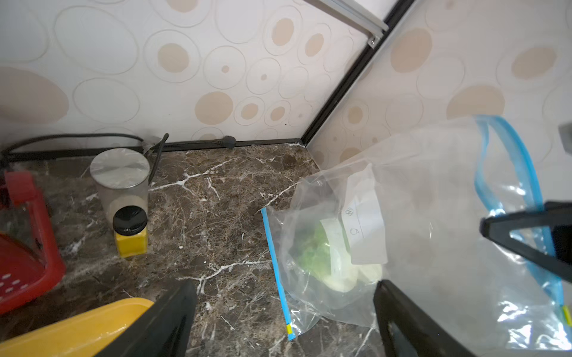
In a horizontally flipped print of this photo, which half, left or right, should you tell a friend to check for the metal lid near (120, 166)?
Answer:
right
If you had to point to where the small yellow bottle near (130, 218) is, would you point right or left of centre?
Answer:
left
